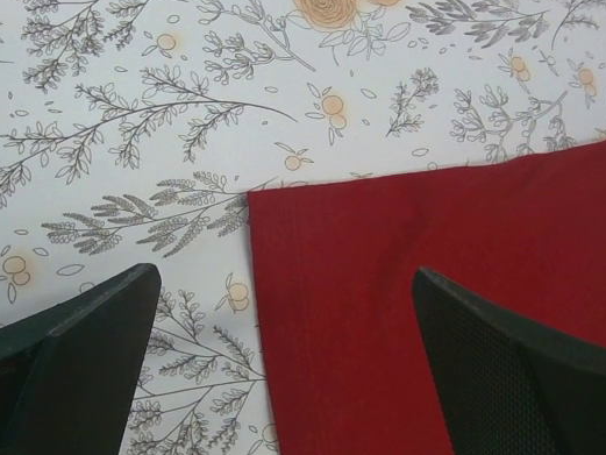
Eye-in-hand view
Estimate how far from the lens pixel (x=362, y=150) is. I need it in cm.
25.7 cm from the camera.

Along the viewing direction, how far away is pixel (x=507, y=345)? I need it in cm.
8.7 cm.

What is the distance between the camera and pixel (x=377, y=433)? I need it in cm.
23.4 cm from the camera.

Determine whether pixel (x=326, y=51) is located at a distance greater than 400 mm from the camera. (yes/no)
No.

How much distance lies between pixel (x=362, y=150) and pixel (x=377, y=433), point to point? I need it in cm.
I'd say 15.0 cm.

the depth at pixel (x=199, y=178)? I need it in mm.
Estimated at 226 mm.

